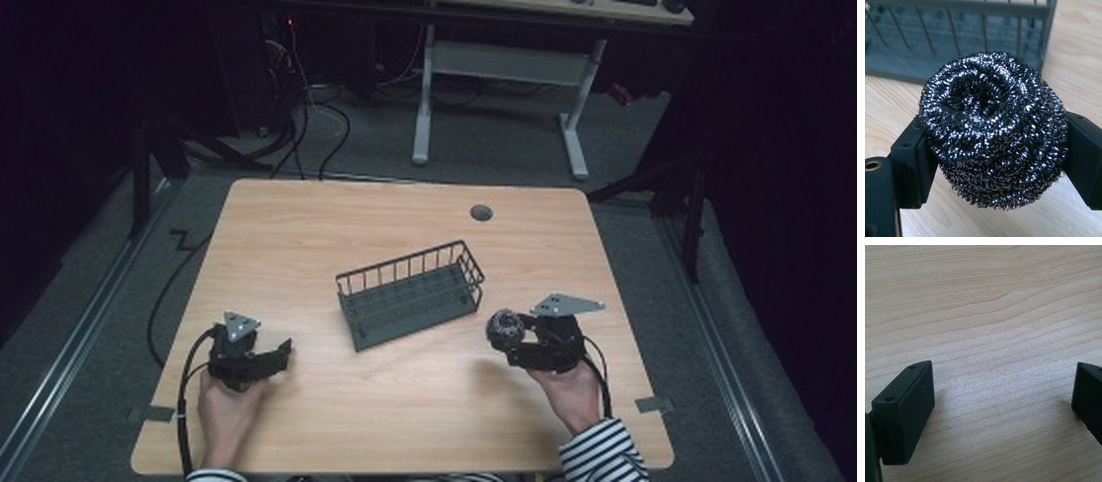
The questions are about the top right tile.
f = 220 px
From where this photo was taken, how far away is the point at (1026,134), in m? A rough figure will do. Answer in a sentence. The camera sees the point at (1026,134) at a depth of 0.07 m.
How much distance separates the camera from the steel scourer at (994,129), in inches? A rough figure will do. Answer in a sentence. In camera coordinates, the steel scourer at (994,129) has a depth of 3 in.
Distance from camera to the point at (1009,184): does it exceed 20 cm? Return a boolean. False
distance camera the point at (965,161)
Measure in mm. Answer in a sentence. The point at (965,161) lies at roughly 69 mm from the camera.
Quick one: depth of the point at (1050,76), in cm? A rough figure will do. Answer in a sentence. Relative to the camera, the point at (1050,76) sits at a depth of 24 cm.
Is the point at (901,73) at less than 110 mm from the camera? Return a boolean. False
